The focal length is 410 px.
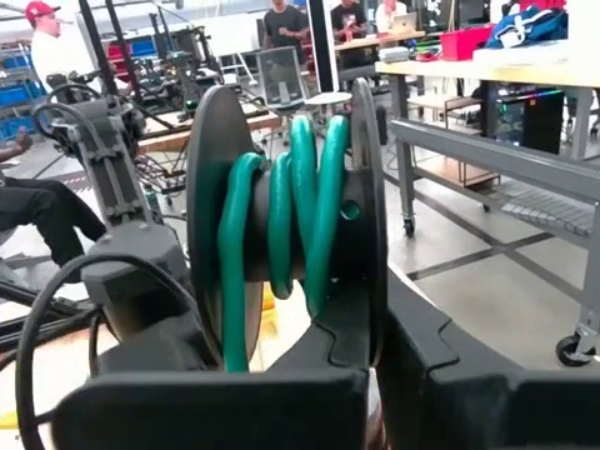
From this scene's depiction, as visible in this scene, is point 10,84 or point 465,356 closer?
point 465,356

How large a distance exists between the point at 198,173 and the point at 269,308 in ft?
1.943

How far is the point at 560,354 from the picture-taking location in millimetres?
1374

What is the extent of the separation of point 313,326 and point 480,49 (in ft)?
5.102

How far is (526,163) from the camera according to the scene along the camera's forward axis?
4.365ft

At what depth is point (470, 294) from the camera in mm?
1826

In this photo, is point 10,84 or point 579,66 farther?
point 10,84

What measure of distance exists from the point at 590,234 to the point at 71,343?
4.649ft

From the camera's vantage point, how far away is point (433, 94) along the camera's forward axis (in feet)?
7.056

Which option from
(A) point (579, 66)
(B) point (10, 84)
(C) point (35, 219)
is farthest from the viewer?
(B) point (10, 84)

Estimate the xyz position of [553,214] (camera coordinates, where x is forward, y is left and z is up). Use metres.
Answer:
(1.390, -0.906, 0.038)

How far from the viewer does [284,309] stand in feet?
2.209

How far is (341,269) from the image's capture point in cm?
10.2

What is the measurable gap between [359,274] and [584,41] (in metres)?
1.314

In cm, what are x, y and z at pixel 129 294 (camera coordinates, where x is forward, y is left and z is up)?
(26.2, 10.7, -4.4)

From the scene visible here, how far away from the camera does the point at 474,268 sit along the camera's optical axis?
2.016 meters

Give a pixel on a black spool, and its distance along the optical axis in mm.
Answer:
(258,231), 109 mm

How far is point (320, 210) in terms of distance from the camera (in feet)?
0.322
